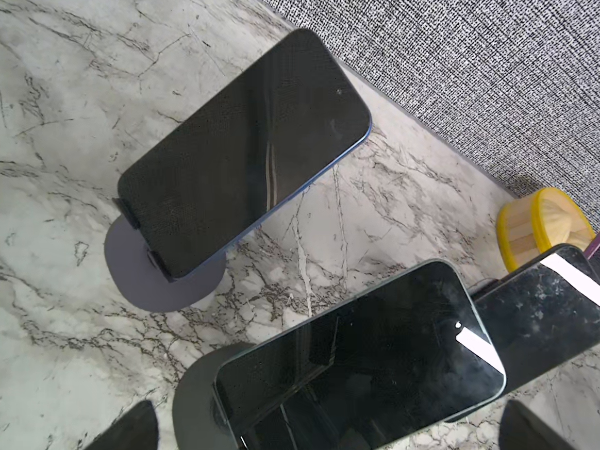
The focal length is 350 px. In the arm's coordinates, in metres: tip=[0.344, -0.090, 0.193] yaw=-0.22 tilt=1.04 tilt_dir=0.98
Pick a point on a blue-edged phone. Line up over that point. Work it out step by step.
Blue-edged phone: pixel (283, 122)
Spot straight below the gripper: (181, 410)
Offset right in the image ≈ 0.002 m
Offset up in the image ≈ 0.133 m
Image right, in the arm's axes = (cos(yaw), sin(yaw)) = (cos(-0.22), sin(-0.22)) = (0.976, -0.218)
Image up, in the arm's axes = (-sin(yaw), cos(yaw)) = (0.218, 0.976)
Move = offset right · image right + offset up · image up = 0.002 · (0.976, -0.218) + 0.133 · (0.218, 0.976) = (0.031, 0.129) m
Goal = tip + move = (0.344, -0.090) + (0.031, 0.129) = (0.375, 0.039) m
Distance to move = √(0.031² + 0.129²) = 0.133 m
Lined up before the move (within 0.02 m)? 0.133 ≥ 0.02, so no
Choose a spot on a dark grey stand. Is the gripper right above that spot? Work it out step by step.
Dark grey stand: pixel (159, 295)
Spot straight below the gripper: (181, 410)
Offset right in the image ≈ -0.027 m
Offset up in the image ≈ 0.070 m
Image right, in the arm's axes = (cos(yaw), sin(yaw)) = (cos(-0.22), sin(-0.22)) = (0.976, -0.218)
Image up, in the arm's axes = (-sin(yaw), cos(yaw)) = (0.218, 0.976)
Move = offset right · image right + offset up · image up = -0.027 · (0.976, -0.218) + 0.070 · (0.218, 0.976) = (-0.011, 0.074) m
Goal = tip + move = (0.344, -0.090) + (-0.011, 0.074) = (0.333, -0.016) m
Distance to move = √((-0.011)² + 0.074²) = 0.075 m
Lined up (within 0.02 m)? 0.075 ≥ 0.02, so no
